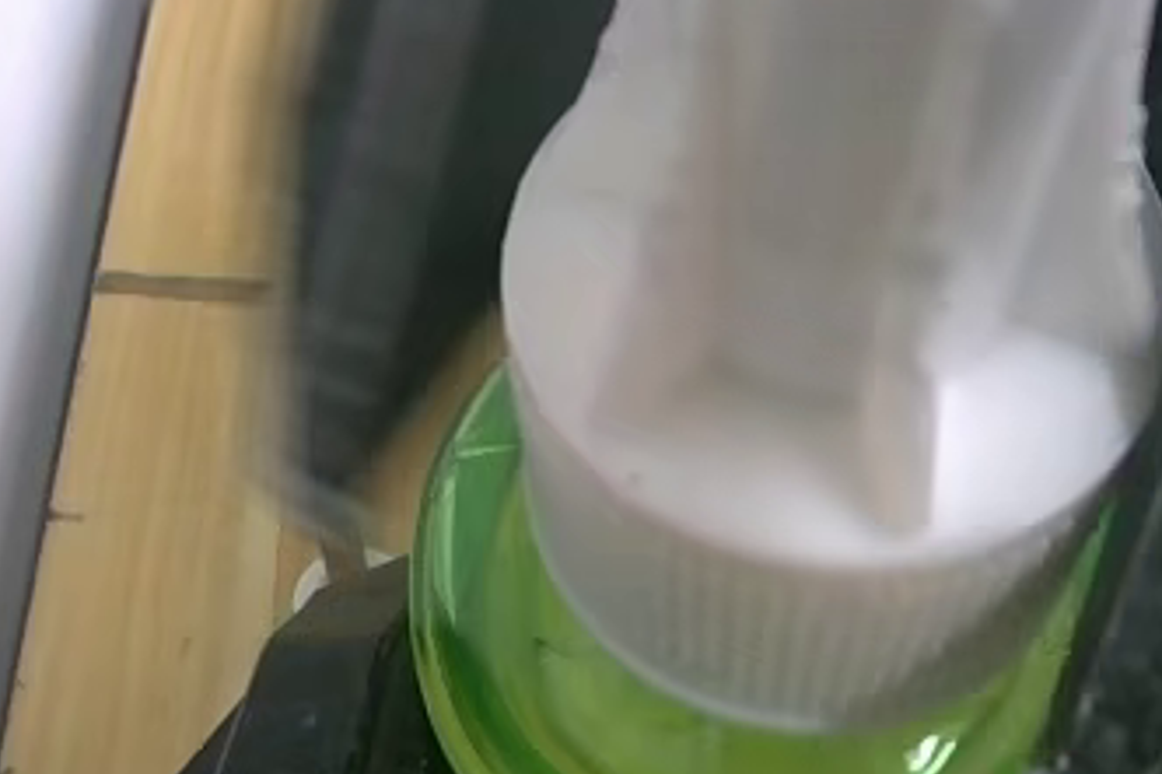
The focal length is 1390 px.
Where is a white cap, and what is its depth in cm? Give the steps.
Position in the image: (834, 292)
Endpoints: (539, 156), (1143, 190)
Apparent size = √((1143 - 539)² + (190 - 156)²) = 605 px
True size ≈ 2.5 cm
Distance = focal length × true size / apparent size = 1390 × 2.5 / 605 = 5.7 cm
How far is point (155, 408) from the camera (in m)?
0.317
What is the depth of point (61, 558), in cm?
29.4
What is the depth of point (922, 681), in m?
0.063
